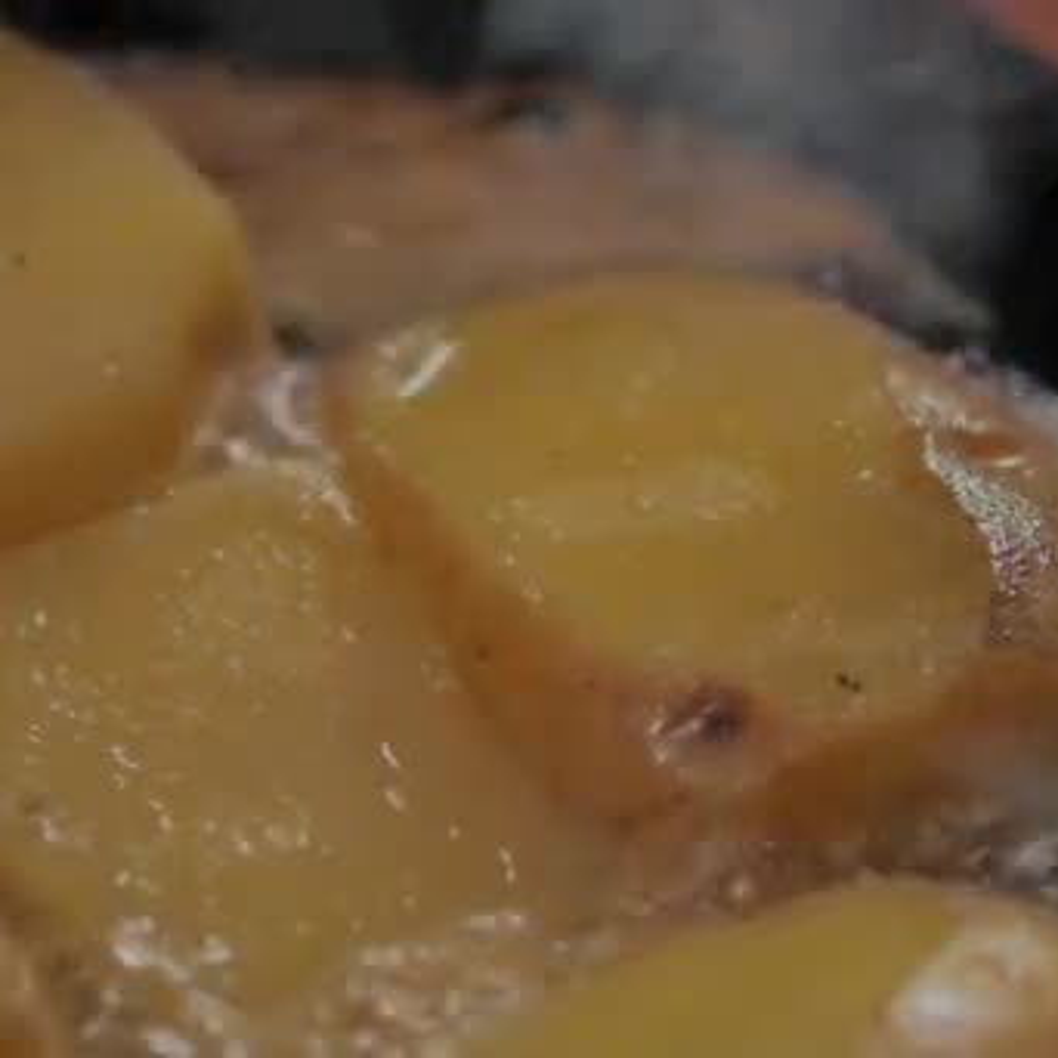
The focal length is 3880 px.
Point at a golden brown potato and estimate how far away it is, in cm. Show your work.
Pixel: (487, 193)
Opposite edges: (116, 81), (976, 317)
Apparent span = sqrt((976 - 116)^2 + (317 - 81)^2) = 892 px
Physical span ≈ 7.4 cm
Depth = focal length * physical span / apparent span = 3880 * 7.4 / 892 = 32.2 cm
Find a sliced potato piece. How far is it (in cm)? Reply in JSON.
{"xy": [756, 558], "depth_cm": 27.0}
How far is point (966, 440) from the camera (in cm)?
28.7
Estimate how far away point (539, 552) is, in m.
0.268
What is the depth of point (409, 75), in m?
0.332
